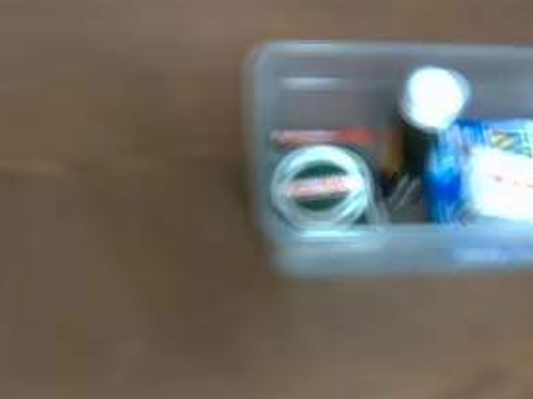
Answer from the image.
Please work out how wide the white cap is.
4 centimetres
